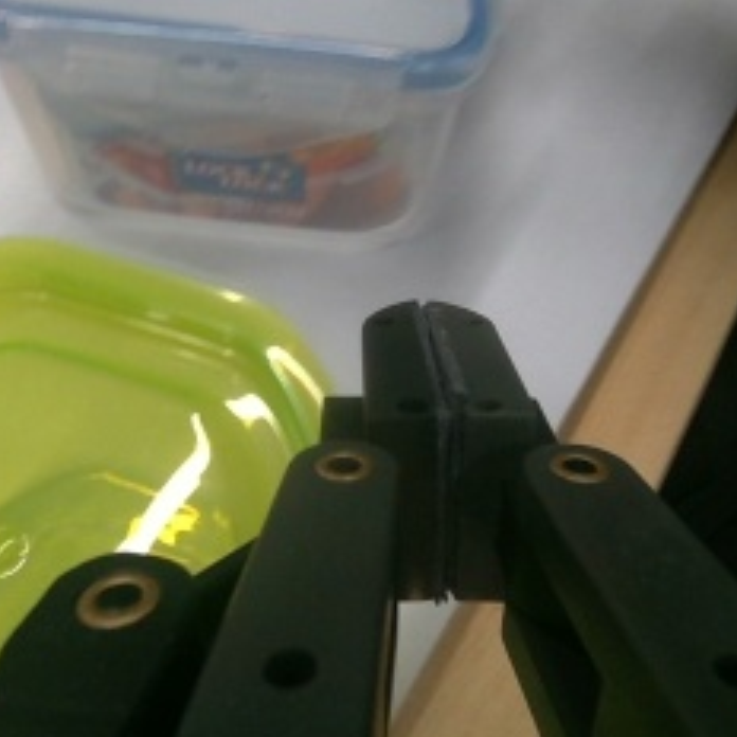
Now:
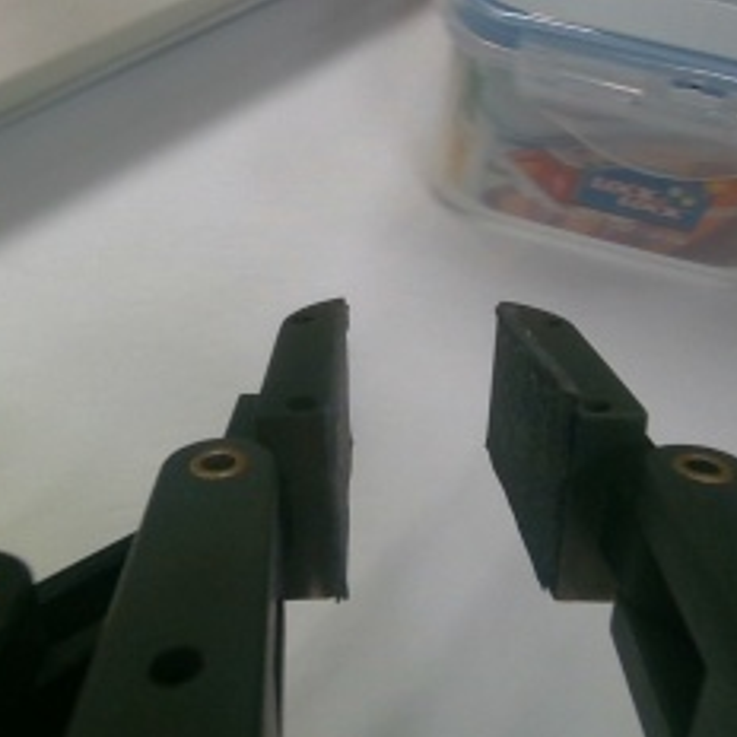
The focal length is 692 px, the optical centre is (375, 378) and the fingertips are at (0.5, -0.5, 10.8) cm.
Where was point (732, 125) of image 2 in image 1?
[260, 97]
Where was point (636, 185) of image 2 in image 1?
[228, 164]
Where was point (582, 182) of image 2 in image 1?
[176, 168]
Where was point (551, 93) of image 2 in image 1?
[79, 86]
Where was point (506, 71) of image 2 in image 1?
[29, 68]
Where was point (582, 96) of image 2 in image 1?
[108, 85]
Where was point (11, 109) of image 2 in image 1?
out of view
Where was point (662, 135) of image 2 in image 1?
[208, 114]
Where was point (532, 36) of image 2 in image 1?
[19, 28]
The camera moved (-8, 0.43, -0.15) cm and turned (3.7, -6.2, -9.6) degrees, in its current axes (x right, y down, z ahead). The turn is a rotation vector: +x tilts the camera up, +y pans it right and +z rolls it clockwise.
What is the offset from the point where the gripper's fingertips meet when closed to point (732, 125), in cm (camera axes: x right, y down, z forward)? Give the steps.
Match in image 1: (260, 97)
Lens distortion: small
Corrected for the turn = (260, 97) rotated by (-3.7, 6.2, 9.6) degrees = (380, 141)
Shift in x = 380 − 732 = -352 px
Pixels from centre = 380 − 375 = 5 px
Depth = (focal length × move right − pixels from centre × move ahead) / shift = (692 × (-8) − 5 × (-0.15)) / (-352) = (-5536 − (-0.75)) / (-352) = -5535.25 / (-352) = 15.7 cm
Right of the camera = (x − centre x) × depth / focal length = (732 − 375) × 15.7 / 692 = 8.1 cm
Down from the camera = (y − centre y) × depth / focal length = (125 − 378) × 15.7 / 692 = -5.7 cm
Offset = (right, down, depth) − fingertips = (8.1, -5.7, 15.7) − (0.5, -0.5, 10.8) = (7.6, -5.2, 4.9) cm
Between the fingers? no
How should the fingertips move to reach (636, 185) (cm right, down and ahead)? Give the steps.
Match in image 1: (228, 164)
Lens distortion: small
Corrected for the turn = (228, 164) rotated by (-3.7, 6.2, 9.6) degrees = (339, 200)
Shift in x = 339 − 636 = -297 px
Pixels from centre = 339 − 375 = -36 px
Depth = (focal length × move right − pixels from centre × move ahead) / shift = (692 × (-8) − (-36) × (-0.15)) / (-297) = (-5536 − 5.4) / (-297) = -5541.4 / (-297) = 18.7 cm
Right of the camera = (x − centre x) × depth / focal length = (636 − 375) × 18.7 / 692 = 7.1 cm
Down from the camera = (y − centre y) × depth / focal length = (185 − 378) × 18.7 / 692 = -5.2 cm
Offset = (right, down, depth) − fingertips = (7.1, -5.2, 18.7) − (0.5, -0.5, 10.8) = (6.6, -4.7, 7.9) cm
Between the fingers? no
